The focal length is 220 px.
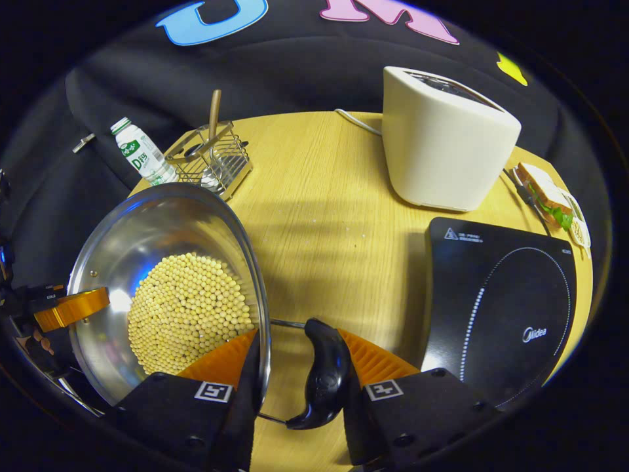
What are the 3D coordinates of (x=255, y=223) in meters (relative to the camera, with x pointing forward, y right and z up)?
(0.280, -0.079, 0.020)

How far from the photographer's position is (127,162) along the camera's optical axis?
44.9 centimetres

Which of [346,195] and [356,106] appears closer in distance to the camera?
[346,195]

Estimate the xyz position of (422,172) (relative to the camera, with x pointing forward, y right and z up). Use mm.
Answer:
(203, 120, 80)

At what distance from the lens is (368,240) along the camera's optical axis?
243mm

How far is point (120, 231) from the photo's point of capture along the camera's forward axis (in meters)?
0.167

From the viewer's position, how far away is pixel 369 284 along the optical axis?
0.700 ft

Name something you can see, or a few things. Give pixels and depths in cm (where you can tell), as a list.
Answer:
- wooden table [327,216]: 27.0 cm
- toaster [442,141]: 15.6 cm
- pot [164,288]: 18.1 cm
- cooktop [498,314]

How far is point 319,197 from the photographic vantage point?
291 millimetres

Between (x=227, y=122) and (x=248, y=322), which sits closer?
(x=248, y=322)

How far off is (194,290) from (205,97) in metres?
0.628

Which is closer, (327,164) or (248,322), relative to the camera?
(248,322)

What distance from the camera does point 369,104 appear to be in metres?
0.506

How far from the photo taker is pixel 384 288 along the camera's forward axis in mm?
208

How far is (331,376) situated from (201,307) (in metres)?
0.141

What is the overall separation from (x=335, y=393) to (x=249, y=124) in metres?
0.607

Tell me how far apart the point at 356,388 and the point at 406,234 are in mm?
210

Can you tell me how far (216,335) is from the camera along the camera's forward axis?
0.485 feet
